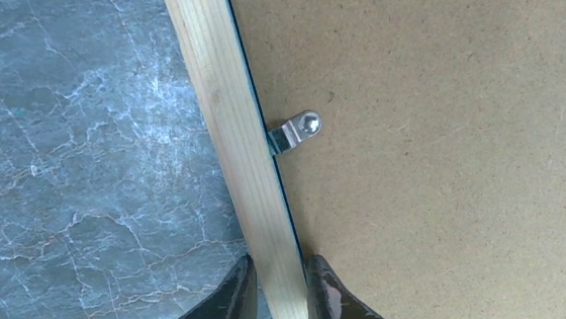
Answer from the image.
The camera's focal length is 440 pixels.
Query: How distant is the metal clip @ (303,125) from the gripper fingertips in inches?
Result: Approx. 1.9 inches
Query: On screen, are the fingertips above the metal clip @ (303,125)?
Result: No
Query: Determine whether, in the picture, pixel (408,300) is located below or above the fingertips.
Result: Below
